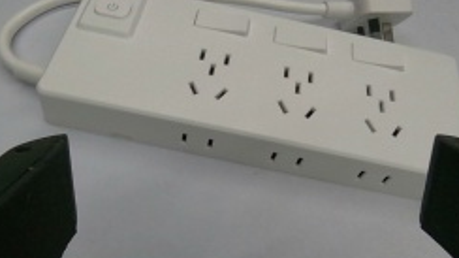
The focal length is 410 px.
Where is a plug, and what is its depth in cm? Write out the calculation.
Location: (384, 8)
Edges: (354, 14), (411, 14)
Size in the image = 411 − 354 = 57 px
Real size ≈ 3.5 cm
Distance from the camera = focal length × real size ÷ size in the image = 410 × 3.5 ÷ 57 = 25.2 cm
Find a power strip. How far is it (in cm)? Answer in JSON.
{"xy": [192, 76], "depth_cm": 20.1}
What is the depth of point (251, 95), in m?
0.200
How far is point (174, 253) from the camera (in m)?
0.179
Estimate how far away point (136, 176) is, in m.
0.195
